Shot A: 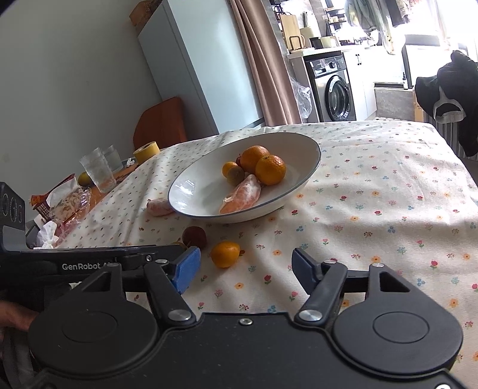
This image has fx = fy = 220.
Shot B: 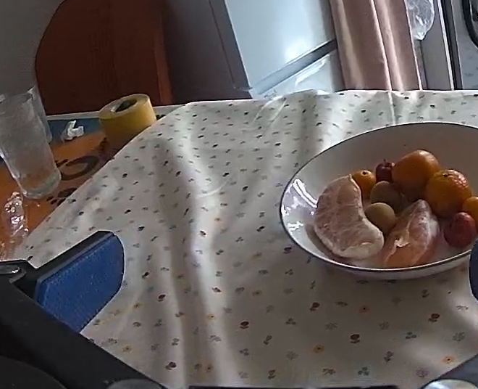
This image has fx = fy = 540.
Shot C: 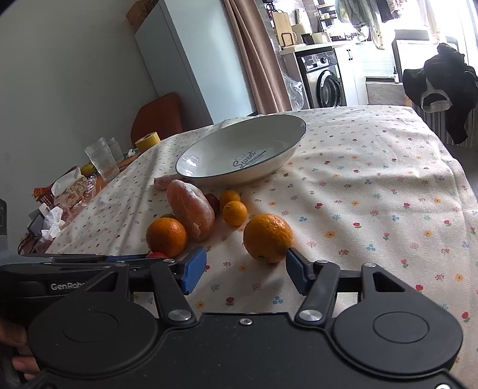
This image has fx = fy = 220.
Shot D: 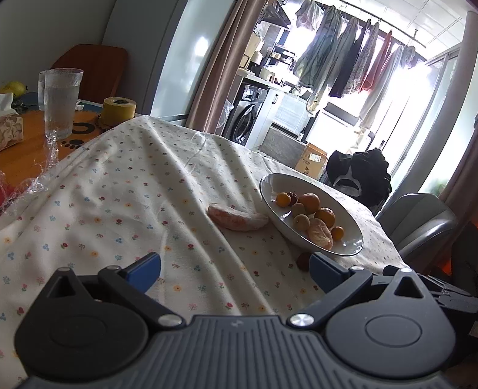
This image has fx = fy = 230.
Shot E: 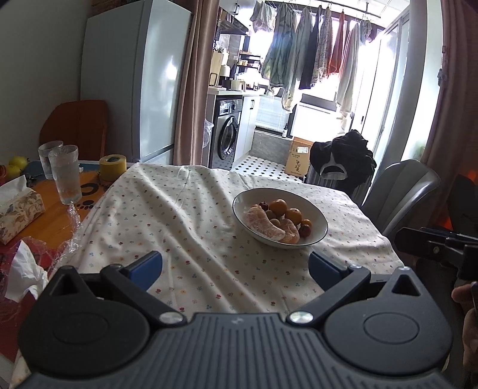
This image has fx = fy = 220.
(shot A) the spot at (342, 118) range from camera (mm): 1710
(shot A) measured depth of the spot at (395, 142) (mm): 275
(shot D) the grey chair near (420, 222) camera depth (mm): 840
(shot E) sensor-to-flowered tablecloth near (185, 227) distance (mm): 406
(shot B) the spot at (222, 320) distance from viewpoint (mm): 403
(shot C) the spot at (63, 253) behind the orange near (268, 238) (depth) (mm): 148
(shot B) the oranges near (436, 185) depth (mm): 415
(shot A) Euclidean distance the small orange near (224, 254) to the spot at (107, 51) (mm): 1551
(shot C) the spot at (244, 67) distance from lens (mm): 1149
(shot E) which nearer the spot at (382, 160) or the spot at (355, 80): spot at (382, 160)
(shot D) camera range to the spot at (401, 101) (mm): 1676
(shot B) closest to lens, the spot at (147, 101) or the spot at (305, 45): spot at (147, 101)
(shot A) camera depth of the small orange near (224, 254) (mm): 195
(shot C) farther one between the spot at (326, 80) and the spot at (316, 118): spot at (326, 80)
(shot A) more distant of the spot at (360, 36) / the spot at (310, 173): spot at (360, 36)
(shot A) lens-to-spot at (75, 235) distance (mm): 356
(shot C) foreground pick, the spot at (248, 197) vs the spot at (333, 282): spot at (333, 282)
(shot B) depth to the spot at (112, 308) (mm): 457
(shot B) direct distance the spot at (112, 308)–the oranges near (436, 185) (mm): 292
